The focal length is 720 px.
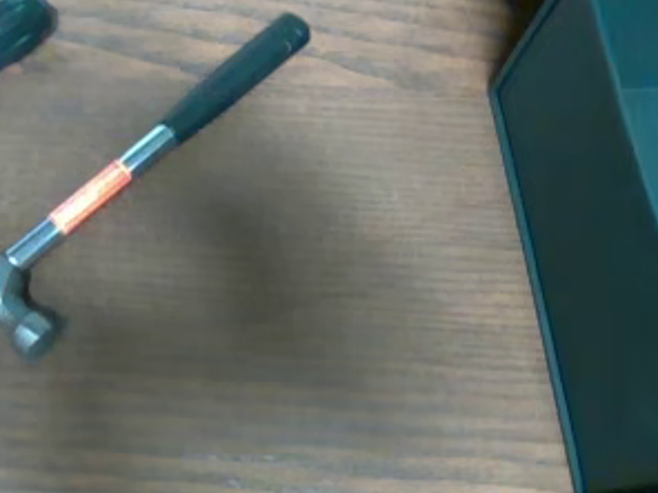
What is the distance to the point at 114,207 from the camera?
27.7cm

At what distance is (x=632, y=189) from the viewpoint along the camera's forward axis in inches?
9.29

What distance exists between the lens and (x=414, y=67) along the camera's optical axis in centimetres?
33.1

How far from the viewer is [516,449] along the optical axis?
270 mm

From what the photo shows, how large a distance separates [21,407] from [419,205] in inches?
6.81

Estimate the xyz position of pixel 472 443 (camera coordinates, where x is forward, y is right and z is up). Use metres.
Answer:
(0.267, 0.052, -0.072)

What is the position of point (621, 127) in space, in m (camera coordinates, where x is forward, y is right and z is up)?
(0.241, 0.092, 0.037)

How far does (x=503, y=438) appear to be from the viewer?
0.27 meters

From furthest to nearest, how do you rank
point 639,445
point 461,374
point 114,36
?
point 114,36 → point 461,374 → point 639,445

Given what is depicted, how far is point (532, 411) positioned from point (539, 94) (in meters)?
0.12

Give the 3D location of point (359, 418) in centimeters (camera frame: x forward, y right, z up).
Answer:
(26.3, 1.0, -6.3)

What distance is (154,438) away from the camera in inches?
9.67

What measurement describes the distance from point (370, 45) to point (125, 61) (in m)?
0.11

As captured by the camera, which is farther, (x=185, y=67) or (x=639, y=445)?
(x=185, y=67)

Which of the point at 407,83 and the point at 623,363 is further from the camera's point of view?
the point at 407,83

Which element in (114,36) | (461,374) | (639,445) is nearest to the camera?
(639,445)

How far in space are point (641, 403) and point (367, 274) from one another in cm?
10.6

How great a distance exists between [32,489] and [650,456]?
0.20 meters

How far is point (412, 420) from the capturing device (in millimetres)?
266

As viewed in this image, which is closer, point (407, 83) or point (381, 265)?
point (381, 265)

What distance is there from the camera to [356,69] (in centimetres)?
32.4

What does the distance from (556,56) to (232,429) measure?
0.18 meters

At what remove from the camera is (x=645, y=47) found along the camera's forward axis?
1.040 ft
